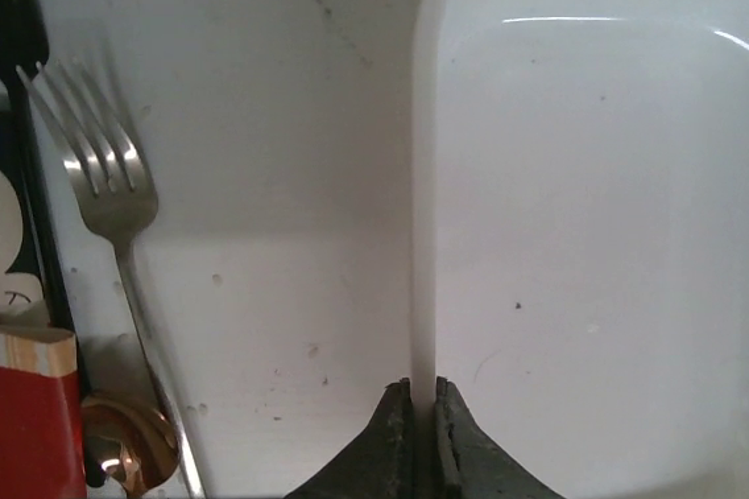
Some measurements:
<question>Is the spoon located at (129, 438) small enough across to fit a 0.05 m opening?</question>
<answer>Yes.</answer>
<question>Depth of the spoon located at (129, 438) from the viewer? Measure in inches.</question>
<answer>The depth is 7.4 in.</answer>
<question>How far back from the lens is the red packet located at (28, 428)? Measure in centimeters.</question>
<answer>I'd estimate 18.4 cm.</answer>
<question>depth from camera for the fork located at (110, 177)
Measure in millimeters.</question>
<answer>Somewhere near 178 mm.</answer>
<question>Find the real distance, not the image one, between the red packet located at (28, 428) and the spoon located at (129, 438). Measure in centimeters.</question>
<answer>Estimated: 3.5 cm.</answer>
